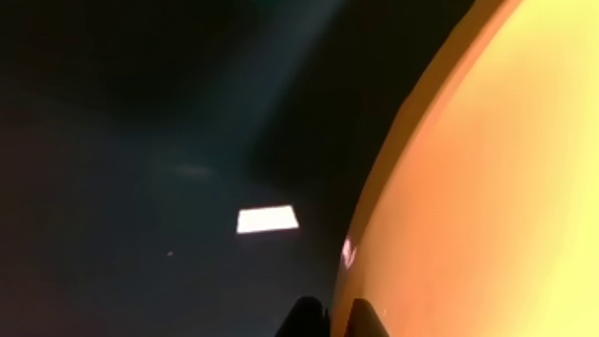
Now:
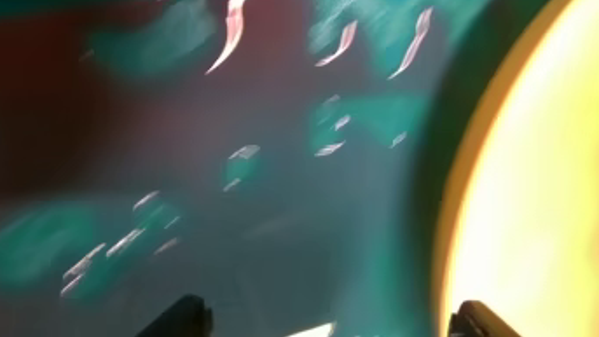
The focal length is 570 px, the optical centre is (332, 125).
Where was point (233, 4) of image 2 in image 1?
out of view
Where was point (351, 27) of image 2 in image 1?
out of view
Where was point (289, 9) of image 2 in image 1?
out of view
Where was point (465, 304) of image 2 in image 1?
on the gripper
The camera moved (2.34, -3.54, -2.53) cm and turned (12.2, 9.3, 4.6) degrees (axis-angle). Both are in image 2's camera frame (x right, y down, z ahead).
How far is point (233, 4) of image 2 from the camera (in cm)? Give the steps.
In image 1: out of view, so can't triangulate
Estimated depth: about 11.4 cm
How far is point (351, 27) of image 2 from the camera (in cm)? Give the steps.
In image 1: out of view, so can't triangulate
Estimated depth: about 12.3 cm
